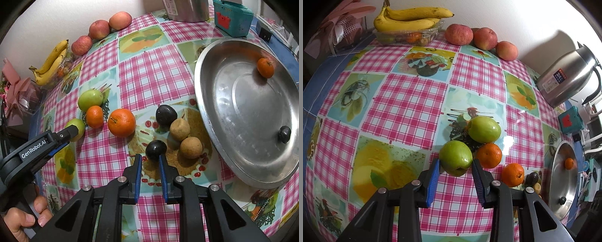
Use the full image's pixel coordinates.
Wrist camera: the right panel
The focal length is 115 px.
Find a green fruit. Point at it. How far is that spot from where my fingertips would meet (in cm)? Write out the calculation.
Where the fingertips would meet: pixel (454, 160), depth ≈ 13.1 cm
Green fruit: pixel (455, 160), depth ≈ 11.5 cm
Forward = object depth − fingertip depth = 11.5 − 13.1 = -1.6 cm
Right of the fingertips ≈ 0.1 cm
Down from the fingertips ≈ -0.5 cm
Total distance = √(forward² + right² + down²) = √((-1.6)² + 0.1² + (-0.5)²) = 1.7 cm
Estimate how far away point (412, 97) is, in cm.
17.7
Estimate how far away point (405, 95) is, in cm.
17.5
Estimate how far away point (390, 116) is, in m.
0.159
